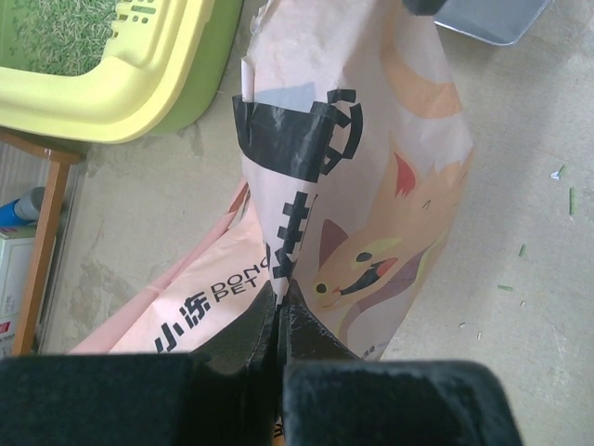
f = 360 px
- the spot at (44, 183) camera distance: 40 cm
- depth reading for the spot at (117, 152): 36 cm
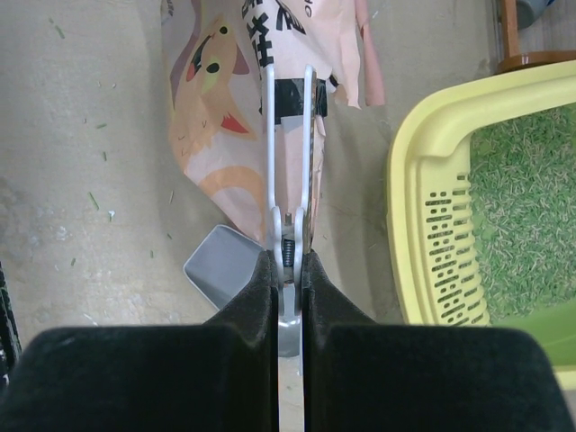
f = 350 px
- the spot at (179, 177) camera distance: 33 cm
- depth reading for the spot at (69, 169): 31 cm
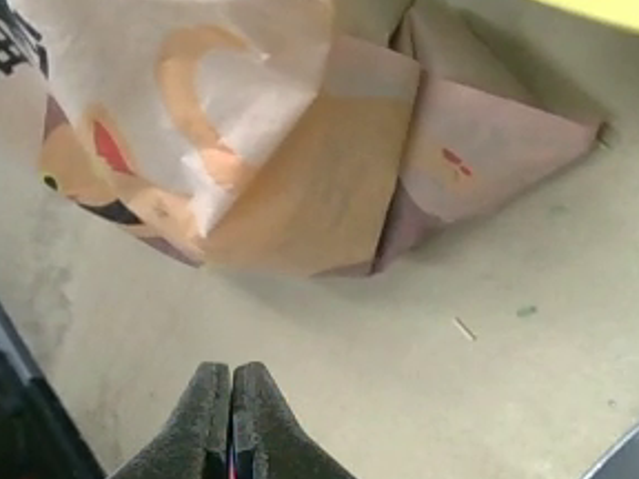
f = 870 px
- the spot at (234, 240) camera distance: 28 cm
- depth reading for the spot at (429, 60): 27 cm
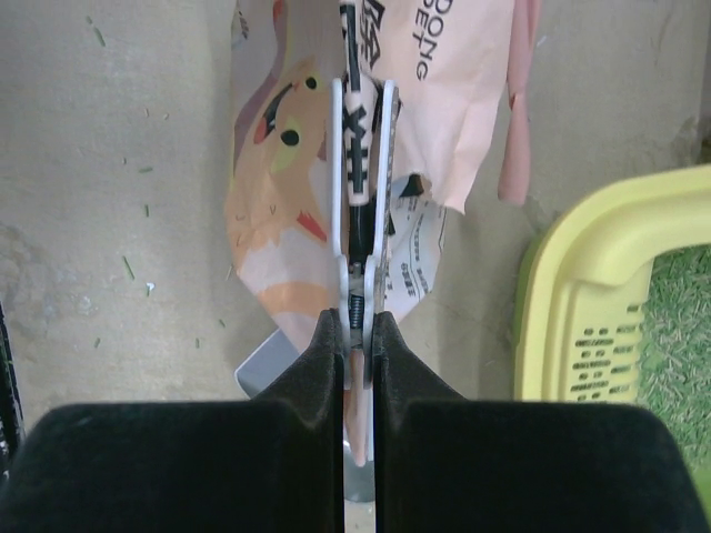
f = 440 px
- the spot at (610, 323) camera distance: 24 cm
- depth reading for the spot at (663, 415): 35 cm
